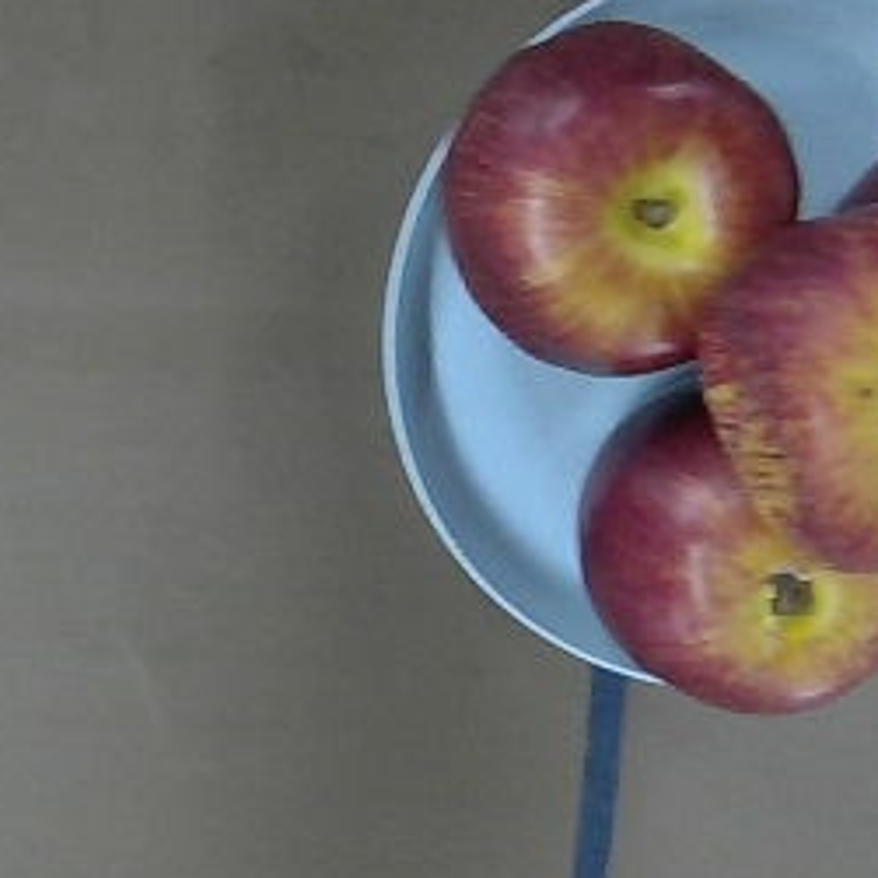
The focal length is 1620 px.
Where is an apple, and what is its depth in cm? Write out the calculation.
Pixel: (613, 176)
Edges: (504, 330), (708, 59)
Size in pixels = √((708 - 504)² + (330 - 59)²) = 339 px
Physical size ≈ 7.1 cm
Depth = focal length × physical size / size in pixels = 1620 × 7.1 / 339 = 33.9 cm
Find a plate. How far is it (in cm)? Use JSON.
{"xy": [855, 50], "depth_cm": 40.1}
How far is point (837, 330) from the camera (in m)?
0.300
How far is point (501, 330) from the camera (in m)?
0.380
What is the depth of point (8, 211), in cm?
41.3
